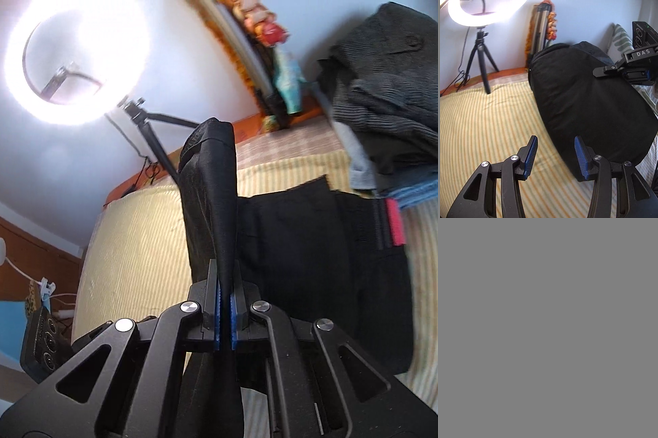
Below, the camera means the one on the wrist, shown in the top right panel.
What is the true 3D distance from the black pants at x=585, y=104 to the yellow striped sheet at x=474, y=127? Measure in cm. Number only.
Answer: 21.9
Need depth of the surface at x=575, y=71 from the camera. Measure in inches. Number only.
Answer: 6.8
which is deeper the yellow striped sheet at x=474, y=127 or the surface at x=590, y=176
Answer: yellow striped sheet at x=474, y=127
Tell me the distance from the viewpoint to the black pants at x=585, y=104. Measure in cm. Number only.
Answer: 15.7
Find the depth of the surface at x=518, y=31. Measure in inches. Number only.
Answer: 12.3
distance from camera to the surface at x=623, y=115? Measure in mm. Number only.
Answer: 126
